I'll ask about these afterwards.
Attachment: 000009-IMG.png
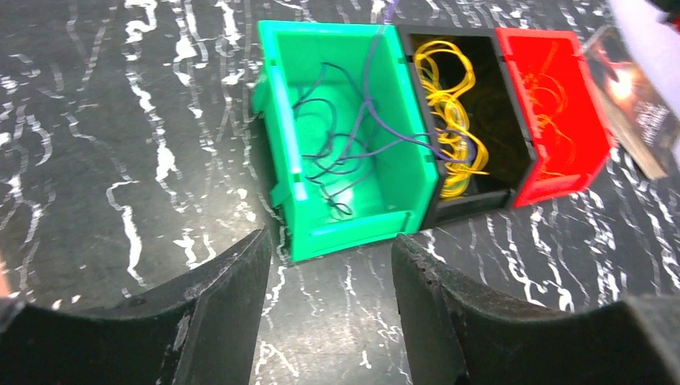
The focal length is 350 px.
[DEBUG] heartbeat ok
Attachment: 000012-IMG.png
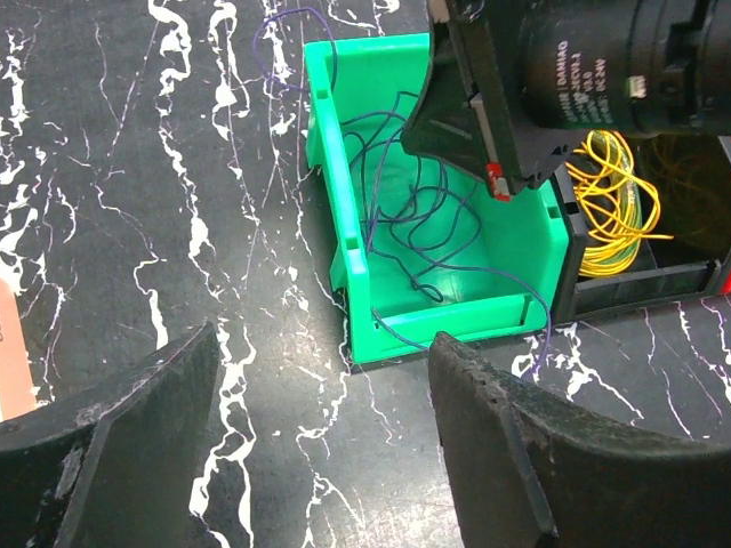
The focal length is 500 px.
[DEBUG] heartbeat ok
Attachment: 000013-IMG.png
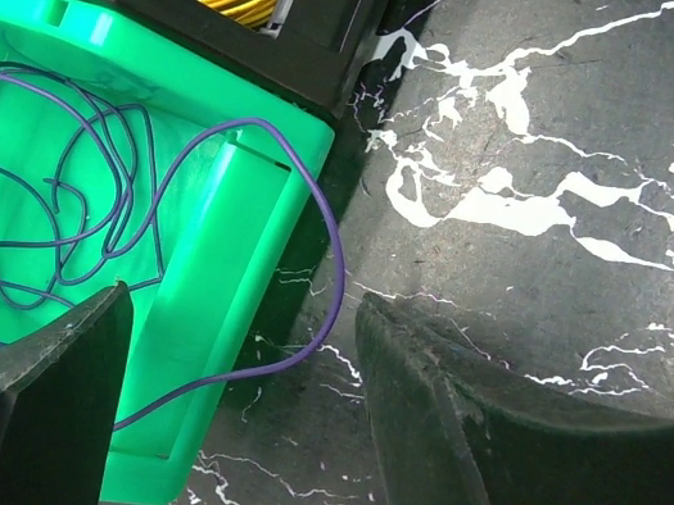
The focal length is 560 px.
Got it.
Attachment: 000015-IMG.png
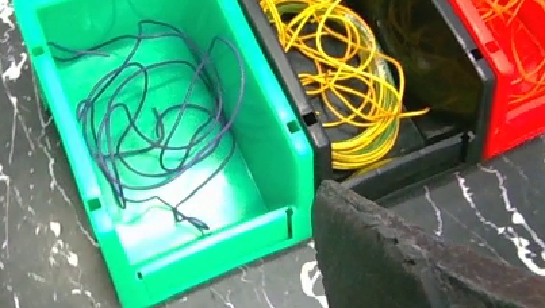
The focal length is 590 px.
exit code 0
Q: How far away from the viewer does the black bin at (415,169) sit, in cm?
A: Around 37 cm.
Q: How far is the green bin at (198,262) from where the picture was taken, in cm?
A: Around 32 cm.
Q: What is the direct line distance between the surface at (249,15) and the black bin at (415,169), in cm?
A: Around 14 cm.
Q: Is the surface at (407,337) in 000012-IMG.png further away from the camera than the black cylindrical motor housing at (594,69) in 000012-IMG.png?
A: Yes.
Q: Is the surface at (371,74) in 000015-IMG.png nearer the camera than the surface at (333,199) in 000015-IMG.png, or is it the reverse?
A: The surface at (333,199) in 000015-IMG.png.
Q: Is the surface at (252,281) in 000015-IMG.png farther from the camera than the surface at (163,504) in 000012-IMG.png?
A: Yes.
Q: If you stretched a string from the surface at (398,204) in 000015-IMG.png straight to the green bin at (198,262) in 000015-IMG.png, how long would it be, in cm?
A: Around 15 cm.
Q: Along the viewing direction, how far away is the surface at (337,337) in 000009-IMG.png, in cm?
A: Around 30 cm.
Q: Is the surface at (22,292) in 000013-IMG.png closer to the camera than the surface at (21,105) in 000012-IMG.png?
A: Yes.
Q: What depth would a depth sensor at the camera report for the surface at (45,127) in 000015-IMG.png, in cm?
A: Around 36 cm.
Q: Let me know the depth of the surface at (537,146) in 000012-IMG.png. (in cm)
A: Around 20 cm.
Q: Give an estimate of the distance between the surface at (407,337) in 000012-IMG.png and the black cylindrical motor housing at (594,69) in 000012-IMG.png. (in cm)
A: Around 16 cm.
